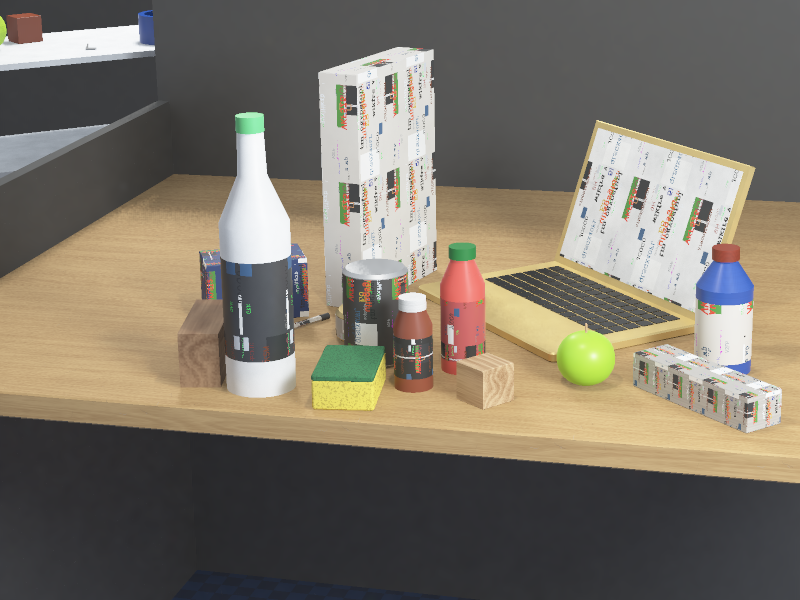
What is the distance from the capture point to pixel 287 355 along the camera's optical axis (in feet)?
6.40

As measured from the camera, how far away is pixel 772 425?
1.84 metres

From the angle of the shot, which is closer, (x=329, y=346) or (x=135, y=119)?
(x=329, y=346)

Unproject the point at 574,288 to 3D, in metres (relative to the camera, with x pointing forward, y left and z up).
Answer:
(2.264, -0.218, 0.014)

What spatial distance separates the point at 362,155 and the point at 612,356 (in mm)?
432

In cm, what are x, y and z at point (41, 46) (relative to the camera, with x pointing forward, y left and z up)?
(309.5, 61.3, 43.4)

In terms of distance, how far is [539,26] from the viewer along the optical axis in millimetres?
2729

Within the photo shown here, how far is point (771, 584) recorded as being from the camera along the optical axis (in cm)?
289.5

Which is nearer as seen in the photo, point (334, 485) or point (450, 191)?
point (450, 191)

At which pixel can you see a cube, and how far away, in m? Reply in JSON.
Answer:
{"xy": [485, 380], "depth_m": 1.892}

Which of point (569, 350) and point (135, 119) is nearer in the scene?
point (569, 350)

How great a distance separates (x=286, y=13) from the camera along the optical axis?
9.284ft

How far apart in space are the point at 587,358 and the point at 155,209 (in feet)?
3.31

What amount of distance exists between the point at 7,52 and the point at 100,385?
121.0cm

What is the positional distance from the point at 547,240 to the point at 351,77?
0.49 metres

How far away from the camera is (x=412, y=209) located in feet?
7.60

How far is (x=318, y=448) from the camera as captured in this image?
3.04 meters

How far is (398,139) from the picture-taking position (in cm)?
225.9
